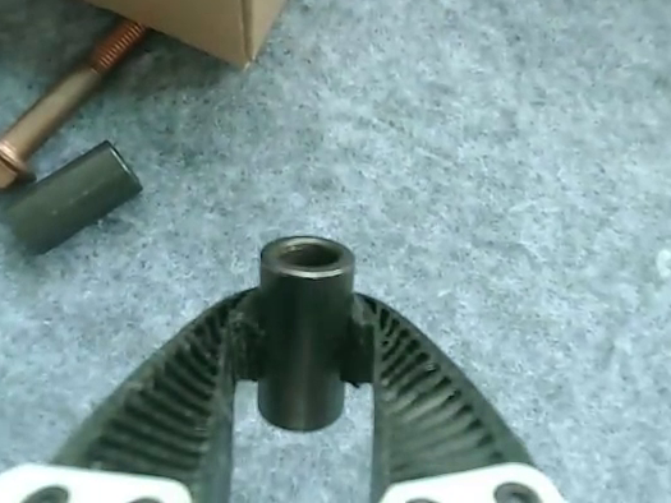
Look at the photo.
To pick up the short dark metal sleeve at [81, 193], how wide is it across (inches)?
roughly 0.7 in
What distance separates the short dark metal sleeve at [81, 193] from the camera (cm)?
roughly 16.2 cm
